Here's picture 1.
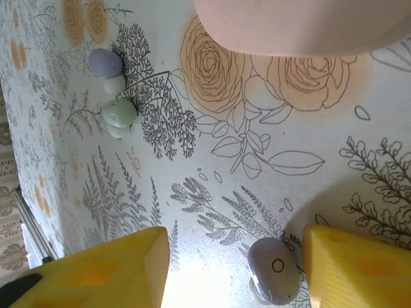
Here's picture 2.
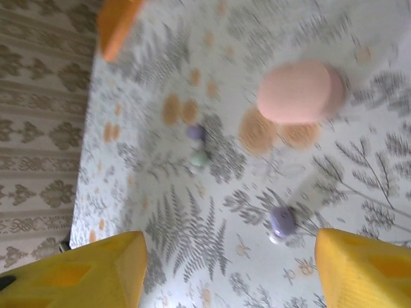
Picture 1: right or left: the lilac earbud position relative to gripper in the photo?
right
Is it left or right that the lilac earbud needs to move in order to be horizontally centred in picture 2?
left
